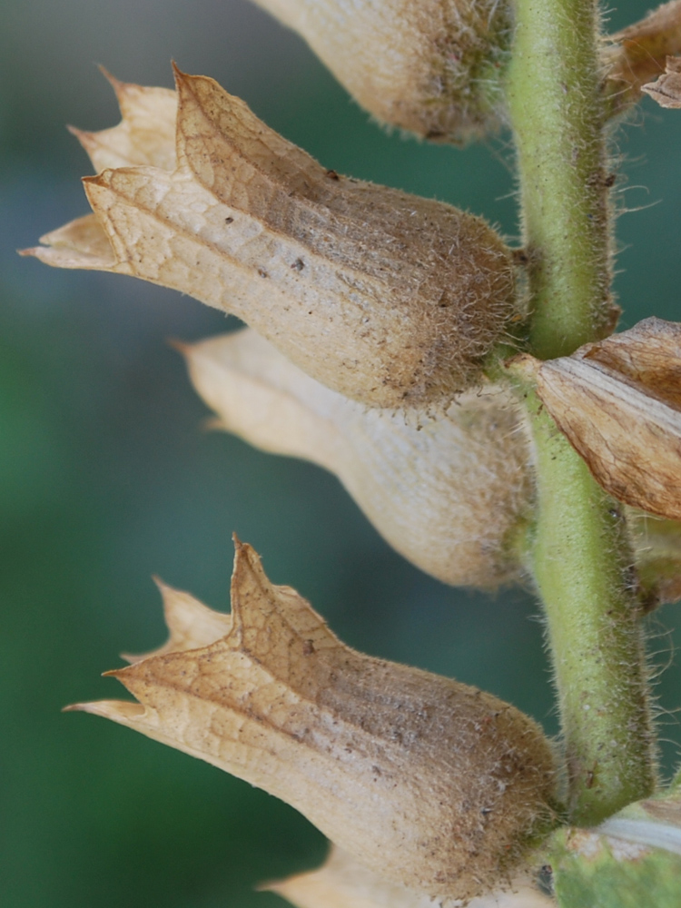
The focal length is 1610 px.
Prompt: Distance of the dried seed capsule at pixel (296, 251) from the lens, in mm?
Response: 85 mm

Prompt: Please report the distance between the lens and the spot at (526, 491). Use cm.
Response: 9.7 cm

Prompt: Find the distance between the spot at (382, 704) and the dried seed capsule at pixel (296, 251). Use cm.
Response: 2.5 cm

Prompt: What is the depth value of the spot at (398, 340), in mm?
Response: 85 mm

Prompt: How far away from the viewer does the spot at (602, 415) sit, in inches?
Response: 3.1 in

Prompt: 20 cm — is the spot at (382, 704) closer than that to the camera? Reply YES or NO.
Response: YES

